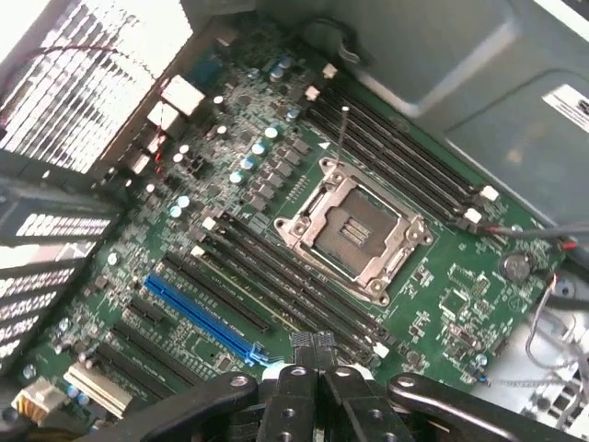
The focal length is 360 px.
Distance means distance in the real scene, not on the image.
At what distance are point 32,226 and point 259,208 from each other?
134 millimetres

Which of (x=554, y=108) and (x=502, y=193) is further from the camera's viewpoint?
(x=502, y=193)

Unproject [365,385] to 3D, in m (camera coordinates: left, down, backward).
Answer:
(-0.020, 0.044, -0.099)

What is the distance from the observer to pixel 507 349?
0.915 feet

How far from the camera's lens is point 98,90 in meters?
0.187

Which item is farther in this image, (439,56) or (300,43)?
(300,43)

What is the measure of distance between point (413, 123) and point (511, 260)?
0.124 metres

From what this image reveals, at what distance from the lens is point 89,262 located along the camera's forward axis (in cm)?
26.2

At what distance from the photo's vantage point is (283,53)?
26.9 centimetres

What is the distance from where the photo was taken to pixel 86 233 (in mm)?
230

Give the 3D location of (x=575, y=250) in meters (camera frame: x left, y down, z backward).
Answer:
(-0.219, 0.019, -0.278)

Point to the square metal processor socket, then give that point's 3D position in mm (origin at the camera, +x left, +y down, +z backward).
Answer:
(355, 226), at (-46, 1, -268)

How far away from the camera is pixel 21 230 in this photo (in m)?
0.170

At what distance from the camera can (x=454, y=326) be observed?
10.52 inches

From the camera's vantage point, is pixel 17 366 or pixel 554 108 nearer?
pixel 554 108

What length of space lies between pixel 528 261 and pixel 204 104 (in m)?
0.260

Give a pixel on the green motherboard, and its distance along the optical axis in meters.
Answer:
(459,296), 0.271 meters

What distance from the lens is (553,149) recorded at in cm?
20.0

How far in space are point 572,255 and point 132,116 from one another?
342 millimetres
